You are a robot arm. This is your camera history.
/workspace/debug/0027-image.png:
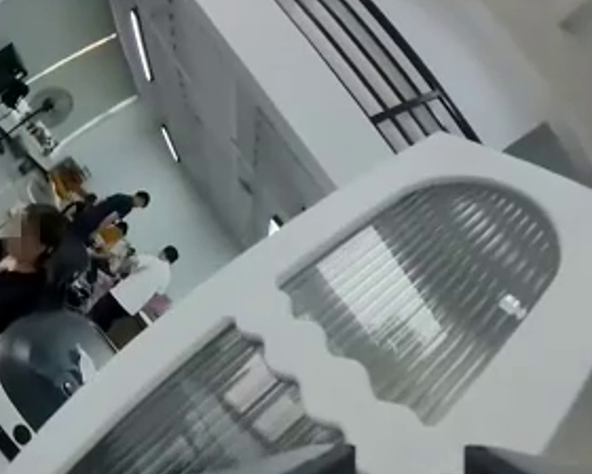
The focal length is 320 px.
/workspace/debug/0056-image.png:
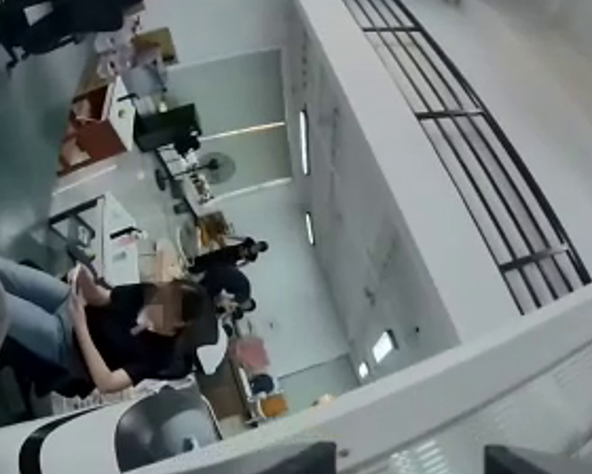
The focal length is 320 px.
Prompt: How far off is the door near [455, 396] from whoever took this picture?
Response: approximately 0.15 meters

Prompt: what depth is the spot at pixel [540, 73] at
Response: approximately 2.96 meters

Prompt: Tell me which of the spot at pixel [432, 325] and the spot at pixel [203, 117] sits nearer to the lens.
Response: the spot at pixel [432, 325]

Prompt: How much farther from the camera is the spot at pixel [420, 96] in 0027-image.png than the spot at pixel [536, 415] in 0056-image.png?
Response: 2.10 meters

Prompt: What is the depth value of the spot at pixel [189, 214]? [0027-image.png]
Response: approximately 6.69 meters

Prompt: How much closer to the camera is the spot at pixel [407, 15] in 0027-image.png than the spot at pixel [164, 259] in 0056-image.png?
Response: 1.57 meters

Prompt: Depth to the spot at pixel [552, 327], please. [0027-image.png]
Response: approximately 0.17 meters

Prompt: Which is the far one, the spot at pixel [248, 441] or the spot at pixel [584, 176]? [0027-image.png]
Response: the spot at pixel [584, 176]

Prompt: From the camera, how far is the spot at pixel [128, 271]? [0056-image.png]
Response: approximately 2.26 meters

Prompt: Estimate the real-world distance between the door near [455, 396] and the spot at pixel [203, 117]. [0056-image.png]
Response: approximately 6.65 meters

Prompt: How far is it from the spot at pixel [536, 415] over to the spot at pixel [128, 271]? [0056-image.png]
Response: approximately 2.48 meters

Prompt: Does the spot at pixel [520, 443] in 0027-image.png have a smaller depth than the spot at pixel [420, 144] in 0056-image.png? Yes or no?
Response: yes

